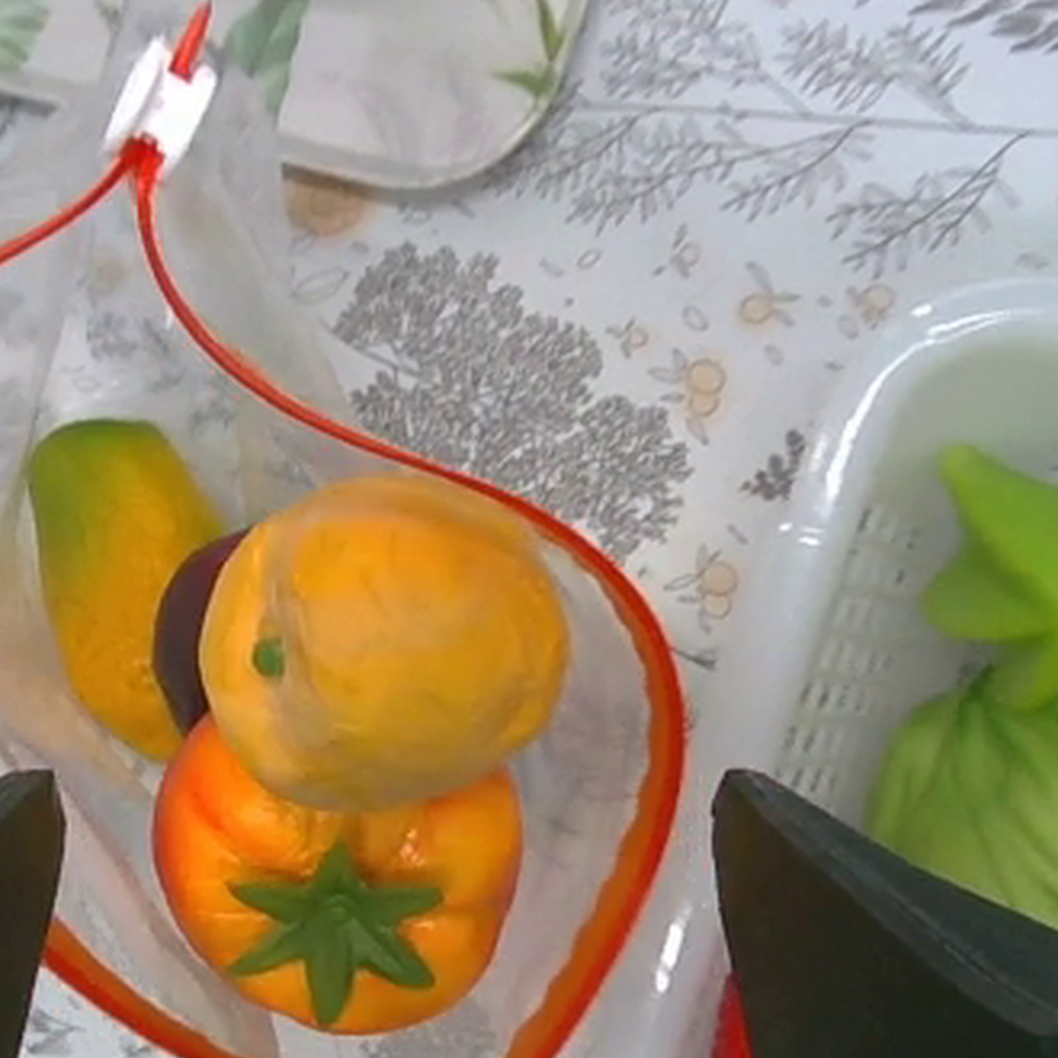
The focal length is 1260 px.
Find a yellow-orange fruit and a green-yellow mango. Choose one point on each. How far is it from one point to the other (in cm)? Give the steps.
Yellow-orange fruit: at (386, 636), depth ≈ 19.5 cm
Green-yellow mango: at (113, 543), depth ≈ 36.1 cm
Offset across the image ≈ 8.4 cm
Depth offset = 36.1 − 19.5 = 16.6 cm
Straight-line distance = √(offset across the image² + depth offset²) = √(8.4² + 16.6²) = 18.6 cm
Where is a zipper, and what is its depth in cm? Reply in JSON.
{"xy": [665, 703], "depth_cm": 22.7}
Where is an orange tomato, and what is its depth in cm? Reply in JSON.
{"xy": [335, 889], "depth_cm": 24.4}
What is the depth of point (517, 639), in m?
0.205
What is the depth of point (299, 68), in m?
0.419
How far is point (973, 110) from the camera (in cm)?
34.8
